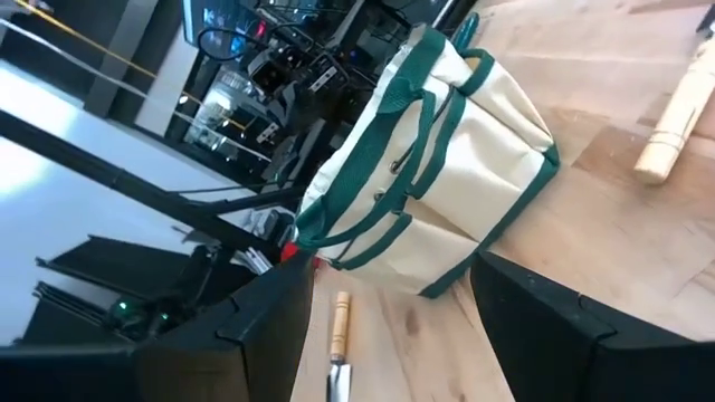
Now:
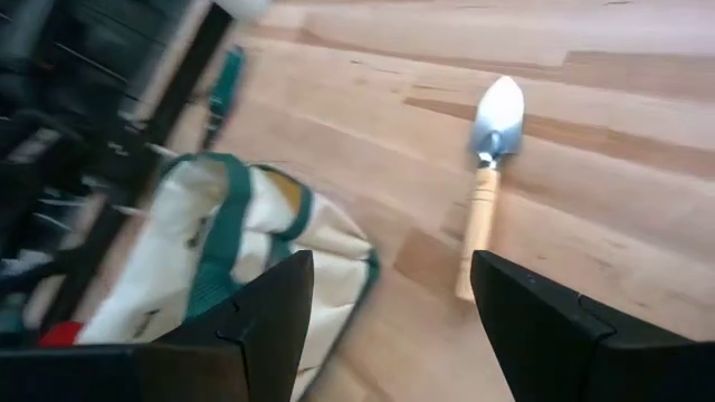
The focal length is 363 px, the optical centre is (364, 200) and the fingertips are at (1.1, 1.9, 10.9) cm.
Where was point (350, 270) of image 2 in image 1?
[524, 151]
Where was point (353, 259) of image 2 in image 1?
[529, 145]
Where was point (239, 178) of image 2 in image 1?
[432, 35]
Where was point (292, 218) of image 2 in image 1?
[469, 75]
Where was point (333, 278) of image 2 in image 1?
[504, 148]
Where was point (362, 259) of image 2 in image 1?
[539, 151]
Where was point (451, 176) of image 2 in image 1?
[668, 68]
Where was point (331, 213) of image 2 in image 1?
[510, 86]
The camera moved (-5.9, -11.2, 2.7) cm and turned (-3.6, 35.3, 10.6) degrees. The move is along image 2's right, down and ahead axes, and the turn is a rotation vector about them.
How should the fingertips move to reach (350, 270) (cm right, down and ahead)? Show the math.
In image 1: (524, 151)
Lens distortion: small
Without the rotation = (524, 151) rotated by (3.6, -35.3, -10.6) degrees = (278, 124)
Disparity in y = 124 - 270 = -146 px
Pixels from centre = 124 - 200 = -76 px
Depth = (focal length · move down - pixels from centre · move ahead) / disparity = (363 · (-11.2) - (-76) · 2.7) / (-146) = (-4065.6 - (-205.2)) / (-146) = -3860.4 / (-146) = 26.4 cm
Right of the camera = (x - centre x) · depth / focal length = (350 - 364) · 26.4 / 363 = -1.0 cm
Down from the camera = (y - centre y) · depth / focal length = (270 - 200) · 26.4 / 363 = 5.1 cm
Offset = (right, down, depth) - fingertips = (-1.0, 5.1, 26.4) - (1.1, 1.9, 10.9) = (-2.1, 3.2, 15.5) cm
Between the fingers? no
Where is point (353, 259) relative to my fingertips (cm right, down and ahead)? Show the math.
In image 1: (529, 145)
Lens distortion: small
Without the rotation = (529, 145) rotated by (3.6, -35.3, -10.6) degrees = (282, 118)
Disparity in y = 118 - 259 = -141 px
Pixels from centre = 118 - 200 = -82 px
Depth = (focal length · move down - pixels from centre · move ahead) / disparity = (363 · (-11.2) - (-82) · 2.7) / (-141) = (-4065.6 - (-221.4)) / (-141) = -3844.2 / (-141) = 27.3 cm
Right of the camera = (x - centre x) · depth / focal length = (353 - 364) · 27.3 / 363 = -0.8 cm
Down from the camera = (y - centre y) · depth / focal length = (259 - 200) · 27.3 / 363 = 4.4 cm
Offset = (right, down, depth) - fingertips = (-0.8, 4.4, 27.3) - (1.1, 1.9, 10.9) = (-1.9, 2.5, 16.4) cm
Between the fingers? no
